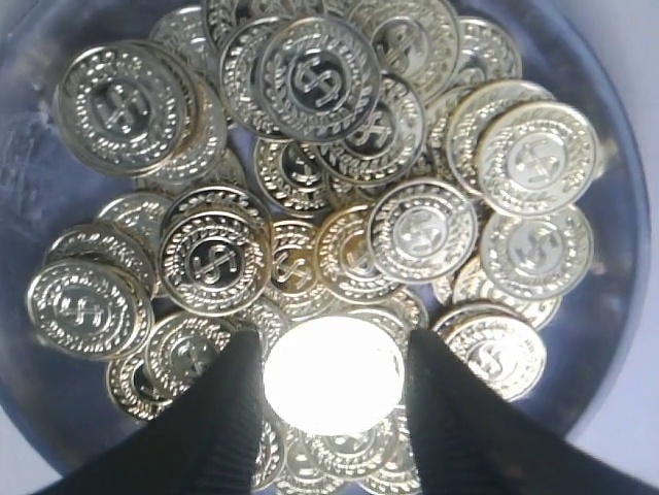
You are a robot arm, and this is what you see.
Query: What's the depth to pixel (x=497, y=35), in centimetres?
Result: around 14.1 centimetres
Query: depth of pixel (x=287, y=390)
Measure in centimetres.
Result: around 11.7 centimetres
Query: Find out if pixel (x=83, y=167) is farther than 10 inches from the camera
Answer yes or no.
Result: no
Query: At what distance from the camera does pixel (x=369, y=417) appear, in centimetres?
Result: around 12.0 centimetres
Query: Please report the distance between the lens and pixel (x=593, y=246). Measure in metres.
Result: around 0.157 metres
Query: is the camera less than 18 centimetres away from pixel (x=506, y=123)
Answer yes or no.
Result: yes
